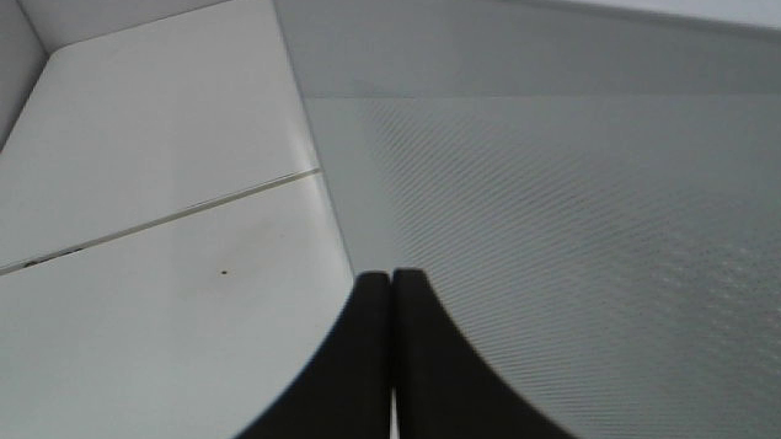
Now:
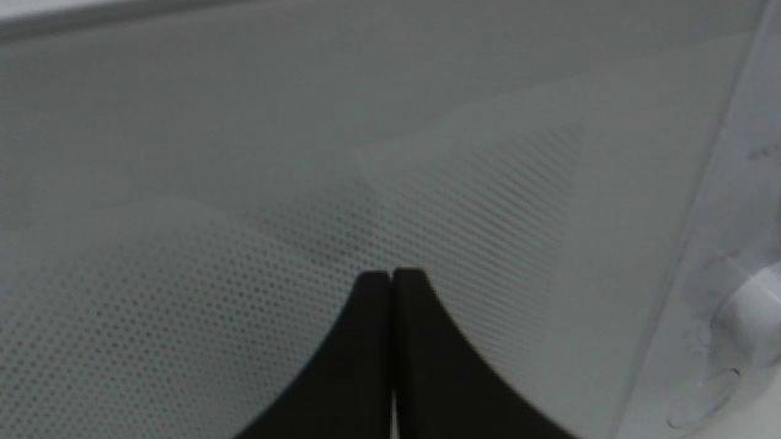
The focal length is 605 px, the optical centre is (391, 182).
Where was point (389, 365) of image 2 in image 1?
on the gripper
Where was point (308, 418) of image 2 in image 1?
on the gripper
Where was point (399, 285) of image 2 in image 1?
on the gripper
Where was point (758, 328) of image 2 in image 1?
out of view
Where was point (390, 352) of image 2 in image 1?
on the gripper
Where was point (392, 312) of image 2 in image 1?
on the gripper
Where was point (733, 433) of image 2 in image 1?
out of view
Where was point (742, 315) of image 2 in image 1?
out of view
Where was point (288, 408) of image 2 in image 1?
on the gripper
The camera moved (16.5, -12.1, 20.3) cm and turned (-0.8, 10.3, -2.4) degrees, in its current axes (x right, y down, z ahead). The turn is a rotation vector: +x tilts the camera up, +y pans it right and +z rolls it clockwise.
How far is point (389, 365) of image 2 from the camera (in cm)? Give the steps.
Same point in image 1: it moves with the camera, so can't triangulate
Depth ≈ 9.8 cm
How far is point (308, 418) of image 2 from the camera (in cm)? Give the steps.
Same point in image 1: it moves with the camera, so can't triangulate
Depth ≈ 7.2 cm
